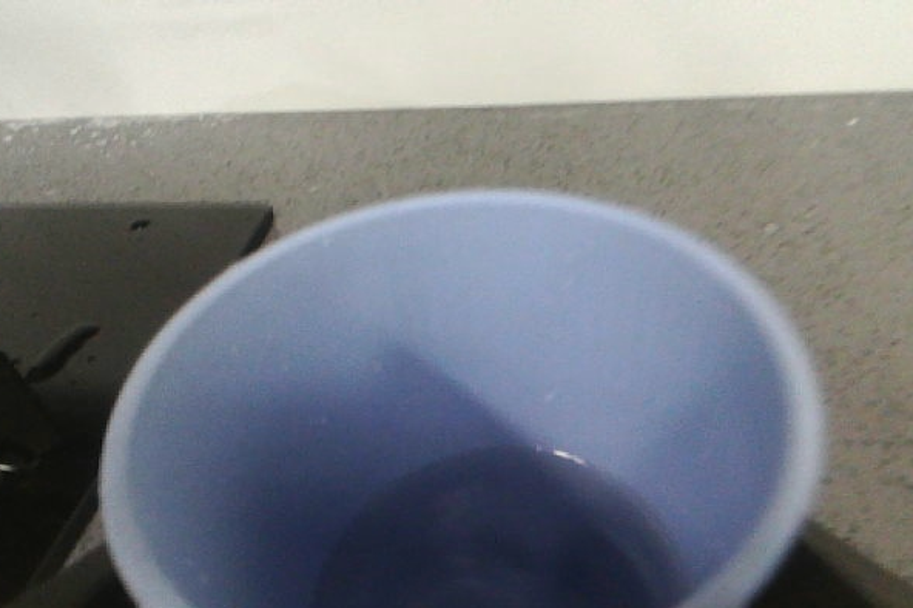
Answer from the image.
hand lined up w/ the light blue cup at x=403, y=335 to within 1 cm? no
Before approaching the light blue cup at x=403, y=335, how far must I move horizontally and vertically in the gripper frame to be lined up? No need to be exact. You'd move 0.01 m to the left and 0.03 m up.
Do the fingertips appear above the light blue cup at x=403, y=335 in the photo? No.
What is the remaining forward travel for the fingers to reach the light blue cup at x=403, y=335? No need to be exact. About 0.02 m, forward only.
